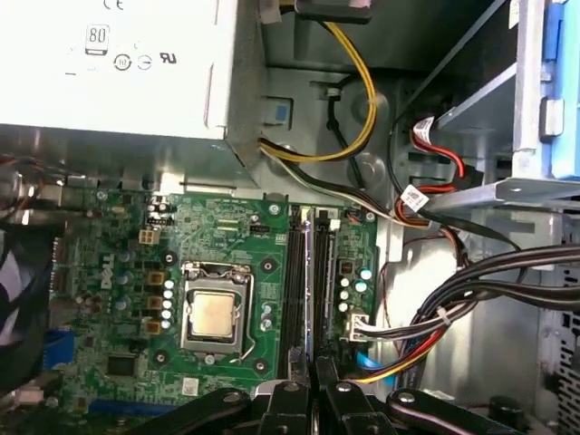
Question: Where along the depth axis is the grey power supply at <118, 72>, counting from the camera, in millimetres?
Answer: about 133 millimetres

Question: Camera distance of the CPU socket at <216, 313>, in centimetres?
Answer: about 26.4 centimetres

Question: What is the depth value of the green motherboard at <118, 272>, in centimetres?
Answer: about 27.1 centimetres

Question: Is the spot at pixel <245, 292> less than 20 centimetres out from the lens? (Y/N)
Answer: N

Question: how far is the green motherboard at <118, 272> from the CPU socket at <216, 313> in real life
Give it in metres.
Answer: about 0.082 metres

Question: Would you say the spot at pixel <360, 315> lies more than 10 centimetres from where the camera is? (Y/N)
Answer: Y

